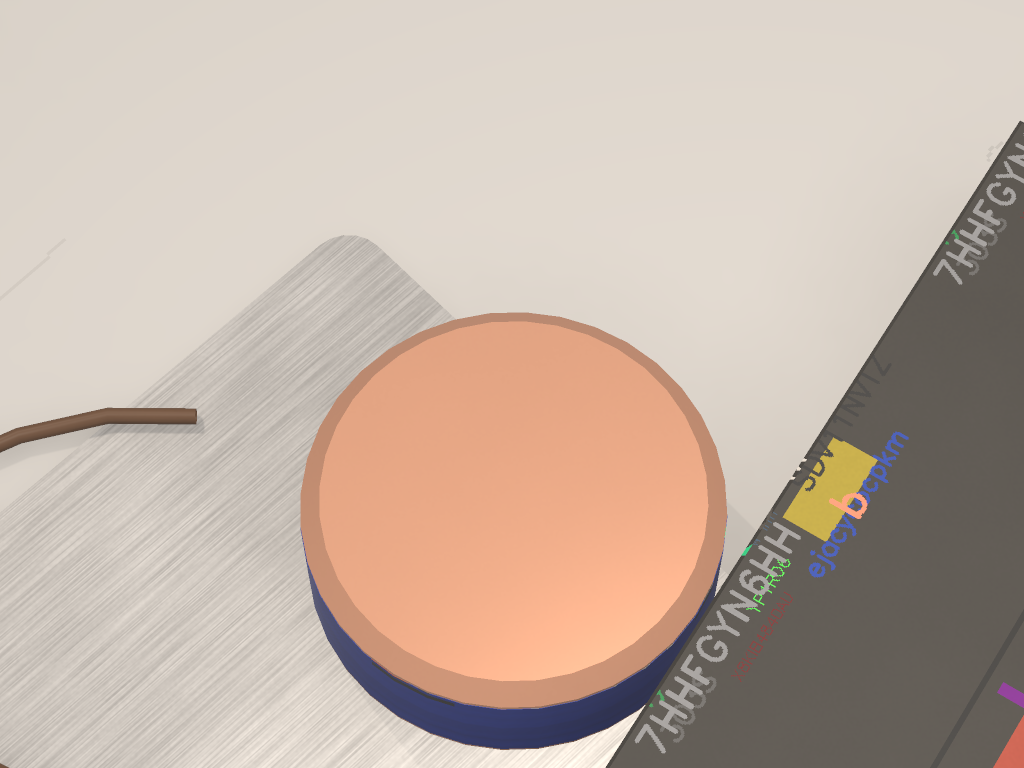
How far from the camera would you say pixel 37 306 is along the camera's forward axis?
626 mm

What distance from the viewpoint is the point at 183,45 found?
0.654m

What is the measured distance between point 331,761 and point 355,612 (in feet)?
0.131

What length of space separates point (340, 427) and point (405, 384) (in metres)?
0.016

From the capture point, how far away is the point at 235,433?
0.612 metres

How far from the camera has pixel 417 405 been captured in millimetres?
577

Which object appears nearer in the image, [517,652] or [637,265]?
[517,652]

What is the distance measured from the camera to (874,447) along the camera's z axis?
1.893 ft

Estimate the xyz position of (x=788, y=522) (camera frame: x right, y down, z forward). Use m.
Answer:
(0.055, 0.027, 0.570)

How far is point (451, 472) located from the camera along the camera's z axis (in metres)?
0.571

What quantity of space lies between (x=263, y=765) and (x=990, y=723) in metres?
0.146

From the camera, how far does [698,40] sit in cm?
65.4

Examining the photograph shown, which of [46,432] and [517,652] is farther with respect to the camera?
[46,432]

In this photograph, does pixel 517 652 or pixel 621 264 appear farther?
pixel 621 264

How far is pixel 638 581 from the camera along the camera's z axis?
0.561m

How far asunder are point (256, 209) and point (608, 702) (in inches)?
5.70

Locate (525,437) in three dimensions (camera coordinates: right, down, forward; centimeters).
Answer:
(0.3, 1.1, 57.4)

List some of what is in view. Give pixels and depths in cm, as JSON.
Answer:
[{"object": "can", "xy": [512, 529], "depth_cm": 56.6}]
